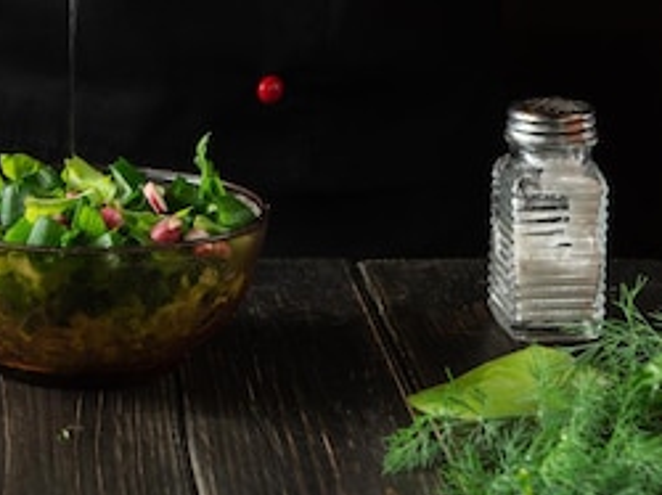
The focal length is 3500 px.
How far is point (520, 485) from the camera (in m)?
1.292
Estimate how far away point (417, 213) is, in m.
1.782
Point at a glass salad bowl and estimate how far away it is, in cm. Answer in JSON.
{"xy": [83, 263], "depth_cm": 136.8}
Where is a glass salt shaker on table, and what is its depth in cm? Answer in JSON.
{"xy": [549, 223], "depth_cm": 147.9}
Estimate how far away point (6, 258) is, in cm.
137.1
